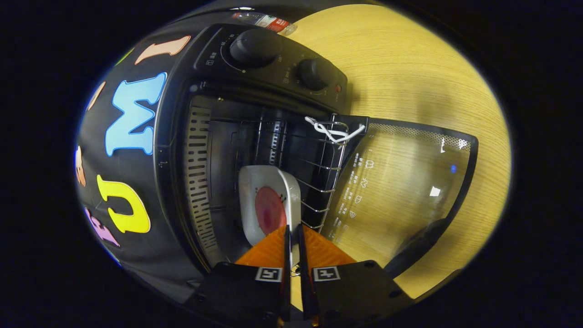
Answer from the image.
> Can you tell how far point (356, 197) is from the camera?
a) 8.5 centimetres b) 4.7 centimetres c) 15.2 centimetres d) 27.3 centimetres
c
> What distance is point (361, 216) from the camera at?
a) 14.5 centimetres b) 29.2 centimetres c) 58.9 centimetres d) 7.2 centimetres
a
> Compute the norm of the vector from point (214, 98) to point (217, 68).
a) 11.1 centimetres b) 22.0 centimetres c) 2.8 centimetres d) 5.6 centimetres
c
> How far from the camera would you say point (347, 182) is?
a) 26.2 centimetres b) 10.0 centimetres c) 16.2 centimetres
c
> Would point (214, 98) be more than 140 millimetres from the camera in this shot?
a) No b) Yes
a
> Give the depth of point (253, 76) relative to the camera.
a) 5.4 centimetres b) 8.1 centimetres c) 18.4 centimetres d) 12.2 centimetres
b
